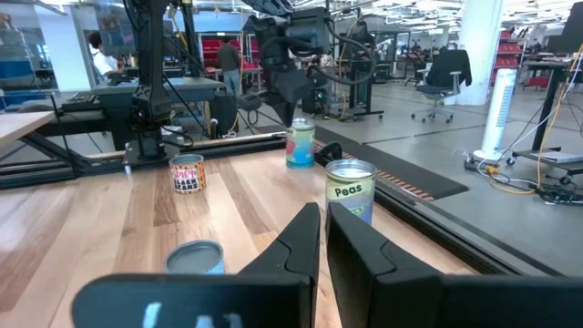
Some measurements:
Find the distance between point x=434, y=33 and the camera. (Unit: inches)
186.6 inches
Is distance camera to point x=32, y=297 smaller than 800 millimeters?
yes
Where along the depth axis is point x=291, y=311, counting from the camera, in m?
0.036 meters
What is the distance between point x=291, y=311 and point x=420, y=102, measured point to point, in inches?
233.1 inches
